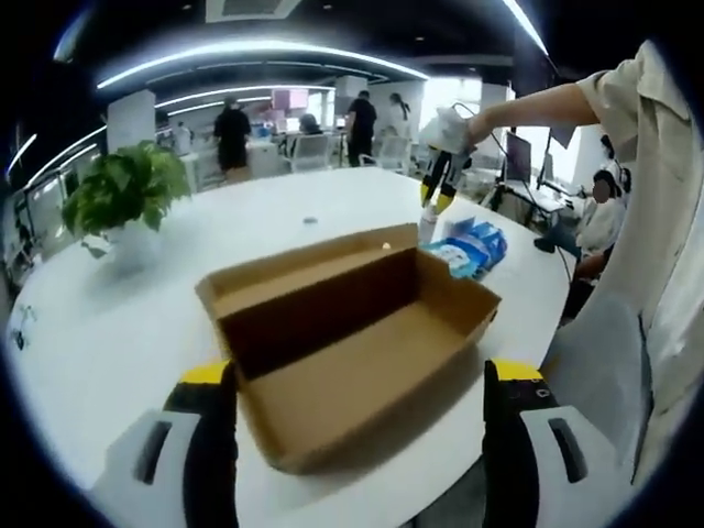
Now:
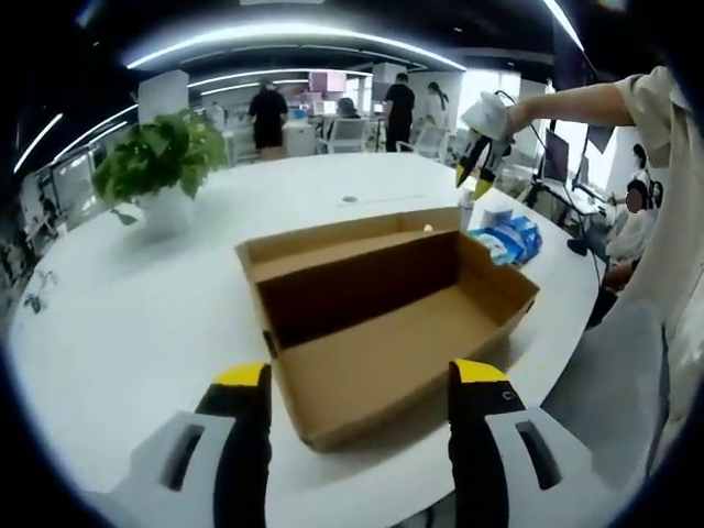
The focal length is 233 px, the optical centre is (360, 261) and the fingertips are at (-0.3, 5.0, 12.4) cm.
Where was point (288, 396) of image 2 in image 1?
[255, 425]
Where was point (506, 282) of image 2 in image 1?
[467, 294]
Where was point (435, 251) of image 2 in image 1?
[394, 269]
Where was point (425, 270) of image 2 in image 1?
[385, 289]
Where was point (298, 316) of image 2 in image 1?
[262, 347]
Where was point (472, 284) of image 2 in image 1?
[434, 298]
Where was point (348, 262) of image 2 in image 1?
[309, 289]
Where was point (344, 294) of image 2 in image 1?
[305, 322]
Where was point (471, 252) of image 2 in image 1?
[429, 268]
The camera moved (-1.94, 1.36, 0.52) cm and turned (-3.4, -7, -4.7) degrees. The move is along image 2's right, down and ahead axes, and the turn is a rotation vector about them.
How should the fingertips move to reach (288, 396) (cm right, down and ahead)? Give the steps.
Same point in image 1: (255, 425)
Lens distortion: too large to triangulate
Depth by eye ≈ 13.1 cm
Right of the camera ≈ -4.8 cm
Down from the camera ≈ 8.9 cm
From the fingertips = (right, down, depth) − fingertips = (-4.8, 8.9, 13.1) − (-0.3, 5.0, 12.4) = (-4.5, 3.9, 0.7) cm
Between the fingers? no
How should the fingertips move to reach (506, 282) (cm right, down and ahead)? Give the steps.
Same point in image 1: (467, 294)
Lens distortion: too large to triangulate
Depth by eye ≈ 26.6 cm
Right of the camera ≈ 19.5 cm
Down from the camera ≈ 2.7 cm
From the fingertips = (right, down, depth) − fingertips = (19.5, 2.7, 26.6) − (-0.3, 5.0, 12.4) = (19.8, -2.3, 14.2) cm
Between the fingers? no
